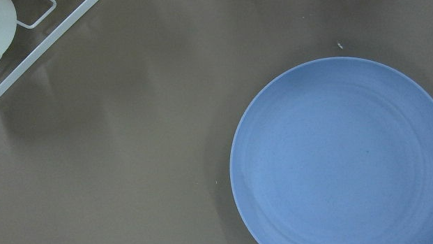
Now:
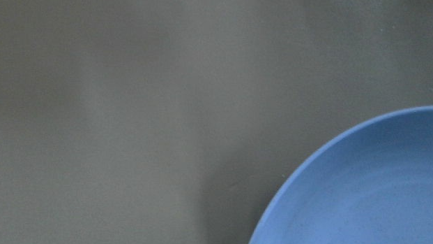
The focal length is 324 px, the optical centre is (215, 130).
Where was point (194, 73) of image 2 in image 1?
[203, 56]
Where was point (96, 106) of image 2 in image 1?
[157, 81]
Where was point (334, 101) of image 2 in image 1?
[279, 61]
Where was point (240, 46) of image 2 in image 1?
[226, 38]
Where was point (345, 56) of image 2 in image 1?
[284, 35]
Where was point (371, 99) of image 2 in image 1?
[300, 57]
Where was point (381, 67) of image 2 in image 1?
[305, 38]
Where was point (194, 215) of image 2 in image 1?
[211, 128]
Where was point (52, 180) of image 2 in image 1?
[142, 119]
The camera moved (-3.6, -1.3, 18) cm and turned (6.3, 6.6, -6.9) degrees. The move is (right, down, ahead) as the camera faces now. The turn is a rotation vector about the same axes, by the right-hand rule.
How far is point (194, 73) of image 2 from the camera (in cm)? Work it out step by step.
Same point in image 1: (203, 56)
Lens distortion: small
Corrected for the turn = (203, 56) rotated by (-6.3, -6.6, 6.9) degrees = (173, 89)
Shift in x = 173 − 194 = -21 px
Pixels from centre = 173 − 215 = -42 px
Depth = (focal length × move right − pixels from centre × move ahead) / shift = (324 × (-3.6) − (-42) × 18) / (-21) = (-1166.4 − (-756)) / (-21) = -410.4 / (-21) = 19.5 cm
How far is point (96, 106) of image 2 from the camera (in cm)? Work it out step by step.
Same point in image 1: (157, 81)
Lens distortion: small
Corrected for the turn = (157, 81) rotated by (-6.3, -6.6, 6.9) degrees = (123, 107)
Shift in x = 123 − 96 = 27 px
Pixels from centre = 123 − 215 = -92 px
Depth = (focal length × move right − pixels from centre × move ahead) / shift = (324 × (-3.6) − (-92) × 18) / 27 = (-1166.4 − (-1656)) / 27 = 489.6 / 27 = 18.1 cm
